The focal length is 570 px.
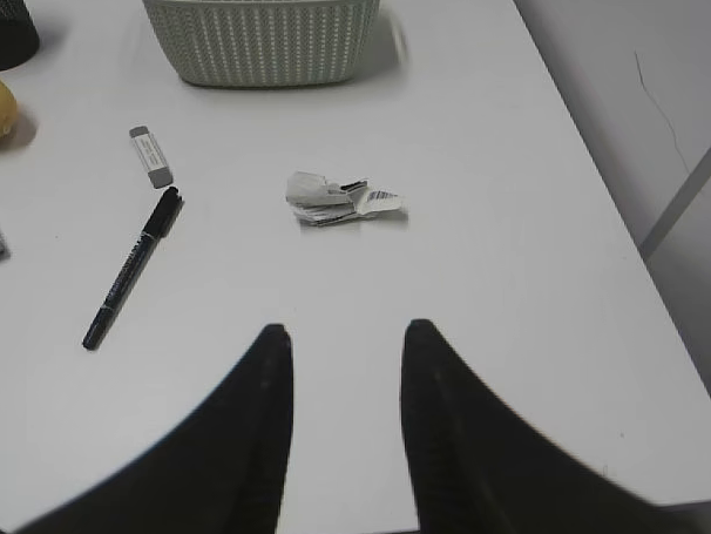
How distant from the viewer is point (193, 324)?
1.202 ft

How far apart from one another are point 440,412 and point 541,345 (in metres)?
0.301

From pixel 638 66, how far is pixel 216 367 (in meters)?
0.384

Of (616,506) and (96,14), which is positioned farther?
(96,14)

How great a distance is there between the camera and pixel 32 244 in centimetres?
39.6

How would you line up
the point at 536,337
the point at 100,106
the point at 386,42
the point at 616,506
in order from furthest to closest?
the point at 386,42
the point at 100,106
the point at 536,337
the point at 616,506

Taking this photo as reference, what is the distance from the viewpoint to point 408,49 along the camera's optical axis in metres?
0.546

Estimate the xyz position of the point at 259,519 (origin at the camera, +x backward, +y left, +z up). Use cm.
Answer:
(-8.3, 1.4, -3.6)

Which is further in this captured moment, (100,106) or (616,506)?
(100,106)

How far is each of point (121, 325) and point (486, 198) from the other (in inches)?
10.70

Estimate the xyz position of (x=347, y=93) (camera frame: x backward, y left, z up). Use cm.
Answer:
(-50.6, 0.7, 15.4)

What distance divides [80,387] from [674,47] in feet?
1.481

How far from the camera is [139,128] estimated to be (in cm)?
45.7

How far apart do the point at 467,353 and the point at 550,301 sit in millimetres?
73

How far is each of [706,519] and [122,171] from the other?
44.2 cm

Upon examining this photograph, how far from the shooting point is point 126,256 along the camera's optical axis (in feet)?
1.293

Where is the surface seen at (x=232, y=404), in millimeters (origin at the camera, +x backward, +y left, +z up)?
(-87, 18, -20)

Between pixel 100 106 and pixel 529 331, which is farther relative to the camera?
pixel 100 106

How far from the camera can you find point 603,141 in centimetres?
49.1

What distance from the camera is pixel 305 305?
0.377m

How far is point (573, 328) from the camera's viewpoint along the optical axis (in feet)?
1.232

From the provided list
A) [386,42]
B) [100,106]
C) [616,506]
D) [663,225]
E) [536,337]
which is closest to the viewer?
[616,506]

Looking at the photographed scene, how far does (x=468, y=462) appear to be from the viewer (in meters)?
0.072
